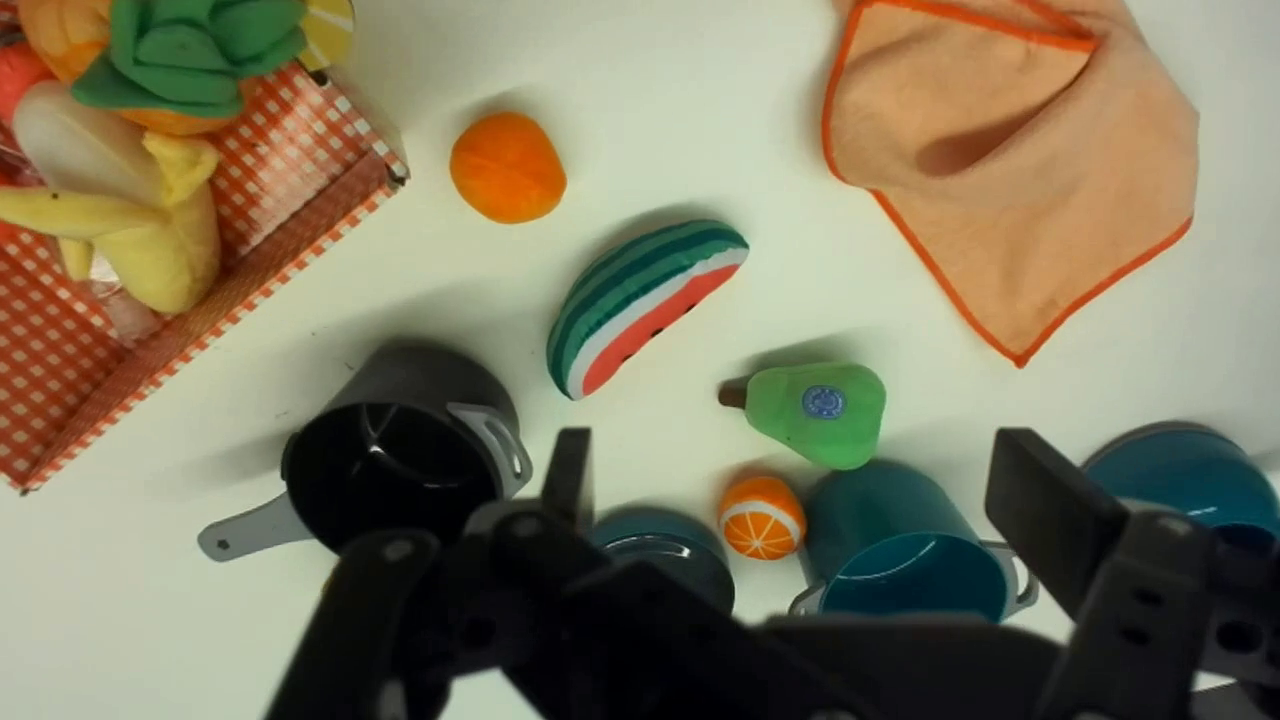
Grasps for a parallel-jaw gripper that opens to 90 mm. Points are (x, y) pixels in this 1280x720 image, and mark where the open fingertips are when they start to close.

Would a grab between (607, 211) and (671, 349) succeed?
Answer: Yes

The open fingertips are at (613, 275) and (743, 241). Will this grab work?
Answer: No

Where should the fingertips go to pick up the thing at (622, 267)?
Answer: [[586, 244], [668, 334]]

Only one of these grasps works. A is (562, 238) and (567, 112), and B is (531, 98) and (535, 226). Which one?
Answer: B

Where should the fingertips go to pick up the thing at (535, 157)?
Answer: [[503, 237], [534, 87]]

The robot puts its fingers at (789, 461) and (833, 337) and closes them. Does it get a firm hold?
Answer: Yes

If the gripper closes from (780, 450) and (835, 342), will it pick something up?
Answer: Yes

